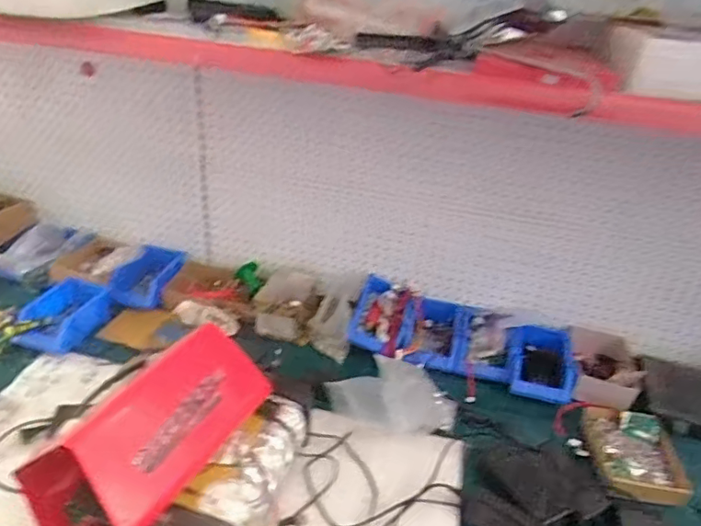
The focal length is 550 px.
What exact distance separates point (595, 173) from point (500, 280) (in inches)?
11.79

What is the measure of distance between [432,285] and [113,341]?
722 millimetres

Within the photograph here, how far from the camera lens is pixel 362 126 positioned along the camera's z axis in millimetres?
1126

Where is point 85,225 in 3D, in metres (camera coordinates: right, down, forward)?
(-0.667, -0.094, 1.383)

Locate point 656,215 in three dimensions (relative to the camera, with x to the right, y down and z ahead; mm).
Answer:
(622, -96, 1119)

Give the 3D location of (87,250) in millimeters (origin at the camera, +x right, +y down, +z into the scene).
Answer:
(-646, -31, 1353)

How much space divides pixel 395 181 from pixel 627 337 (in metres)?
0.64

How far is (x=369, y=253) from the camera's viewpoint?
4.206ft

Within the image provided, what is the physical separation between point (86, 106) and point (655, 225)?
49.04 inches

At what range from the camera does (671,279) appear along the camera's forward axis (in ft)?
3.88

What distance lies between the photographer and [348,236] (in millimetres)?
1272

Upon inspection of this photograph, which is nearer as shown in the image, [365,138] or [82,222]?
[365,138]

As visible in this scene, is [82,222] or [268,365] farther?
[82,222]

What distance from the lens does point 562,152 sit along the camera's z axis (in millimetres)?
1099

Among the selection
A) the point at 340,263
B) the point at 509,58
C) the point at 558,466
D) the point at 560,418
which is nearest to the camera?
the point at 509,58

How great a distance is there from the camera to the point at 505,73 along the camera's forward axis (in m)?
0.73

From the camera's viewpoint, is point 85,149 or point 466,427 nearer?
point 466,427

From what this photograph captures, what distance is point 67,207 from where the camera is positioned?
1370mm

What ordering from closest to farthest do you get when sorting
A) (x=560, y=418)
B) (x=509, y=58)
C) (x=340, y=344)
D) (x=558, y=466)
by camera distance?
(x=509, y=58), (x=558, y=466), (x=560, y=418), (x=340, y=344)

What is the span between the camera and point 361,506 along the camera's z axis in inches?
35.02

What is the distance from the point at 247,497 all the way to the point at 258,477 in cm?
3.4

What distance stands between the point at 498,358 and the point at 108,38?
36.71 inches

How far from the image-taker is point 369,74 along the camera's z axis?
779 millimetres
